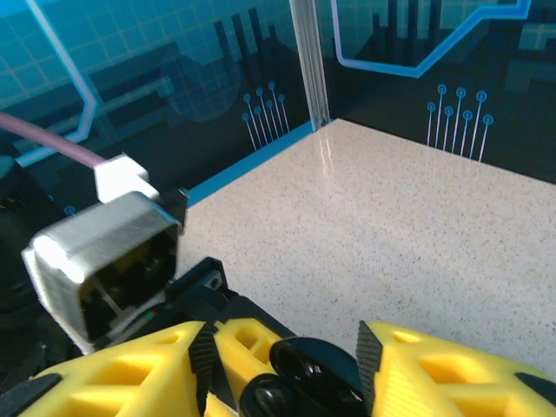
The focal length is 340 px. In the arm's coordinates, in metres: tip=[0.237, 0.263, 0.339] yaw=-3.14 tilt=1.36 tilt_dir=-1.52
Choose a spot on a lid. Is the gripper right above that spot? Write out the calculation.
Lid: at (317, 369)
Spot straight below the gripper: (309, 404)
Gap right in the picture ≈ 0.004 m
Gap up in the picture ≈ 0.012 m
Picture right, in the arm's axes = (cos(yaw), sin(yaw)) = (cos(-3.14), sin(-3.14)) = (-1.000, -0.002)
Picture up, in the arm's axes = (-sin(yaw), cos(yaw)) = (0.002, -1.000)
Move = gap right * picture right + gap up * picture up = 0.004 * (-1.000, -0.002) + 0.012 * (0.002, -1.000) = (-0.004, -0.012) m
New position = tip + move = (0.237, 0.263) + (-0.004, -0.012) = (0.233, 0.251) m
Distance to move = sqrt((-0.004)^2 + (-0.012)^2) = 0.013 m
Lined up (within 0.02 m)? 0.013 < 0.02, so yes
